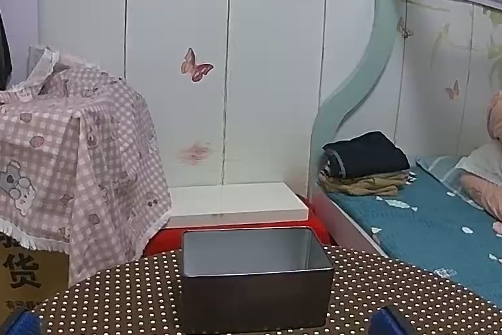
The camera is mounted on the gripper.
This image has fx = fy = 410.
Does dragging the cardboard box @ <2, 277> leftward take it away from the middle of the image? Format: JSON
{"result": "yes"}
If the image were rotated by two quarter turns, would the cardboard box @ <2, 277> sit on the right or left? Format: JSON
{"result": "right"}
